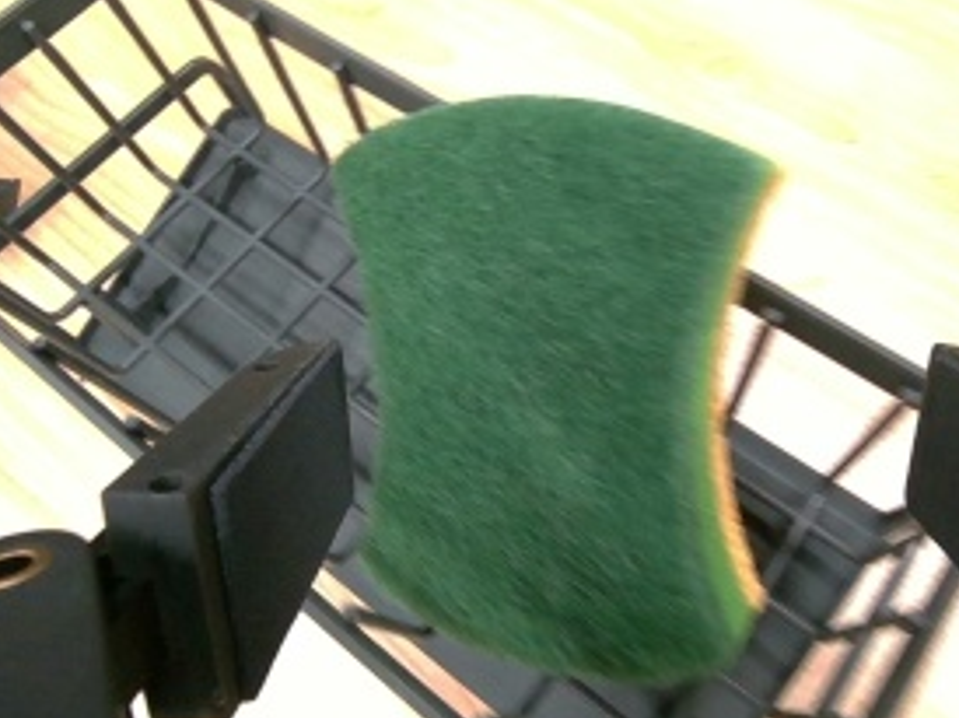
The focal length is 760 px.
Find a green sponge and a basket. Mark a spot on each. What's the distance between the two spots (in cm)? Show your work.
Green sponge: at (551, 211), depth ≈ 12.0 cm
Basket: at (152, 96), depth ≈ 22.0 cm
Gap across the image ≈ 13.0 cm
Depth gap = 22.0 − 12.0 = 10.0 cm
Distance = √(gap across the image² + depth gap²) = √(13.0² + 10.0²) = 16.4 cm
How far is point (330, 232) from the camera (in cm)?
23.4
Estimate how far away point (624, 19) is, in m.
0.302
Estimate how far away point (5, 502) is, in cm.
23.4
